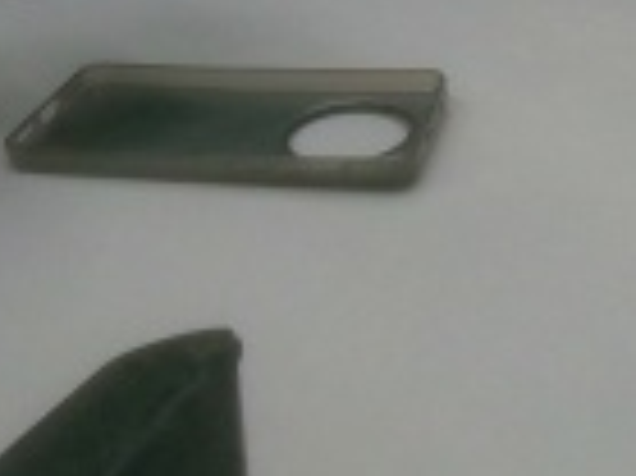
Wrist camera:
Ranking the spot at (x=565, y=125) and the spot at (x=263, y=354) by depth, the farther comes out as the spot at (x=565, y=125).
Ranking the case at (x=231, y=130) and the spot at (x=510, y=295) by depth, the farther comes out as the case at (x=231, y=130).
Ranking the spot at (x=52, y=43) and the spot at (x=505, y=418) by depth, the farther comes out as the spot at (x=52, y=43).
